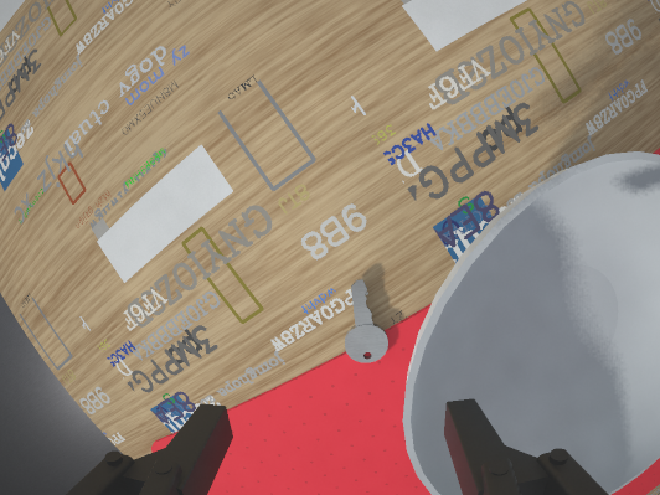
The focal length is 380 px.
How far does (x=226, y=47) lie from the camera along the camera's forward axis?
0.158m

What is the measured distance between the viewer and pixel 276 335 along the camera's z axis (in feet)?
0.617

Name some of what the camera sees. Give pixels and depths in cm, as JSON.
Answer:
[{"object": "key", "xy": [364, 329], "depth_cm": 17.9}, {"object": "bowl", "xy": [581, 321], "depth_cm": 17.3}]

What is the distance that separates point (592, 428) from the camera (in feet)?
0.571

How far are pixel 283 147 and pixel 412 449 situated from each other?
0.142 m

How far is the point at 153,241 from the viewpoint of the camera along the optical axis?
181 millimetres

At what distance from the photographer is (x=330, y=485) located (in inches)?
8.18

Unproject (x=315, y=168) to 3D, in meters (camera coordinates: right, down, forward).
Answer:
(-0.007, -0.036, 0.169)

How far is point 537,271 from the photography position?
167 mm

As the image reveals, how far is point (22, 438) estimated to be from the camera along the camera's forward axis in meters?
1.035

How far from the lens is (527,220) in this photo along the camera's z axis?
146 millimetres

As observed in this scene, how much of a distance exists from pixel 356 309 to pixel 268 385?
6.7 centimetres

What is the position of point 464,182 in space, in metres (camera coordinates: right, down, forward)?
(0.062, -0.030, 0.167)

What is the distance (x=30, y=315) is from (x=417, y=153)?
0.259m

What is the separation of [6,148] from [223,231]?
0.164 meters
